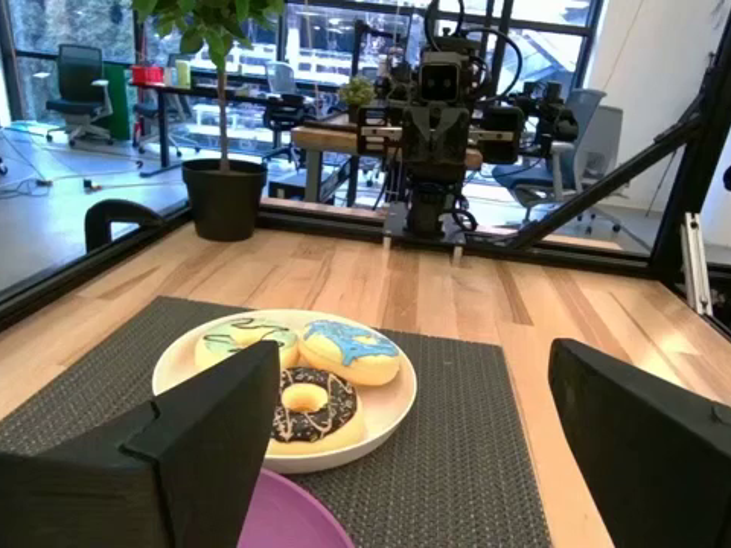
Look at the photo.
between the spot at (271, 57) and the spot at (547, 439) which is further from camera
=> spot at (271, 57)
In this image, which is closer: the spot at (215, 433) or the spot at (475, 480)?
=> spot at (215, 433)
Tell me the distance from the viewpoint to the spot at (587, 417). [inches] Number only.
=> 3.5
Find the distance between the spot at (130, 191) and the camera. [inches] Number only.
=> 138.1
